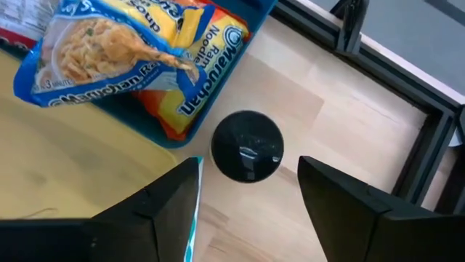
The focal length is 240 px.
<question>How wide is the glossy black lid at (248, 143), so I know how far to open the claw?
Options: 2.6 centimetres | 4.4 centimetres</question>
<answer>4.4 centimetres</answer>
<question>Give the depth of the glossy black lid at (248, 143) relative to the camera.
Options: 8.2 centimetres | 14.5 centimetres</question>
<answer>14.5 centimetres</answer>
